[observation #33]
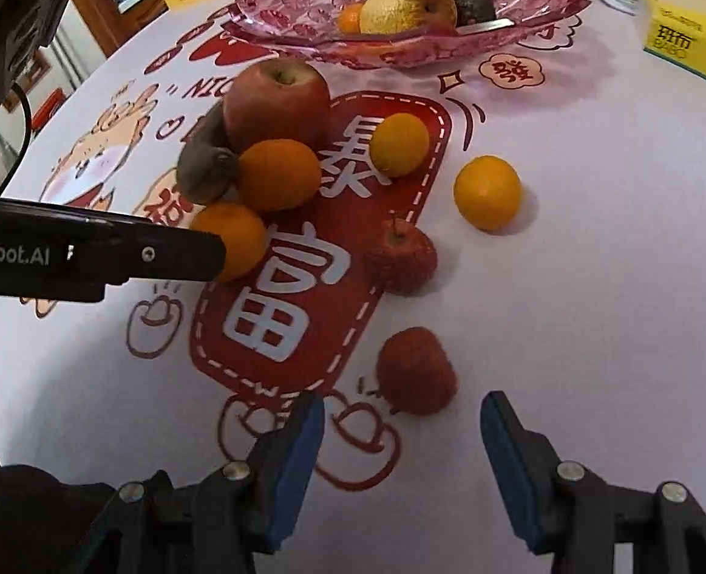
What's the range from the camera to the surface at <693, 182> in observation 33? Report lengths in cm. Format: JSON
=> {"answer_cm": 15.5}
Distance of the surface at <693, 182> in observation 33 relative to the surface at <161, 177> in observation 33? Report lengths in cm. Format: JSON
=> {"answer_cm": 37.6}
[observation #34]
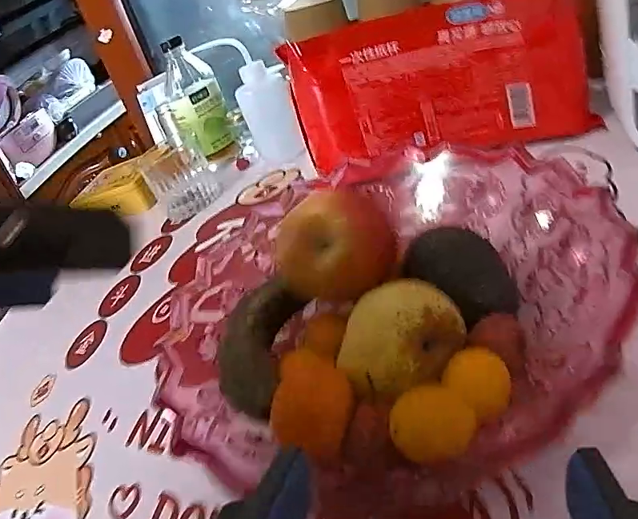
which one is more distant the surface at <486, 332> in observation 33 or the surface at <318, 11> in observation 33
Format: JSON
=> {"answer": "surface at <318, 11> in observation 33"}
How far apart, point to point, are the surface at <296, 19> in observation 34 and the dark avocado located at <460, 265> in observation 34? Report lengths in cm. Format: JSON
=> {"answer_cm": 29.8}
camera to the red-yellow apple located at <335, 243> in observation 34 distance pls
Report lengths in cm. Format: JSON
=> {"answer_cm": 26.4}
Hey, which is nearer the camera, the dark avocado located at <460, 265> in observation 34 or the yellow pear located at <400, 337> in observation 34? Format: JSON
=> {"answer": "yellow pear"}
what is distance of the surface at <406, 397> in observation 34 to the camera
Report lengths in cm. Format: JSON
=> {"answer_cm": 19.1}
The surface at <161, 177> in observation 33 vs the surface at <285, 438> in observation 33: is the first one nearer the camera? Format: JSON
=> {"answer": false}
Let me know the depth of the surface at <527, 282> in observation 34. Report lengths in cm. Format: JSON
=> {"answer_cm": 27.3}
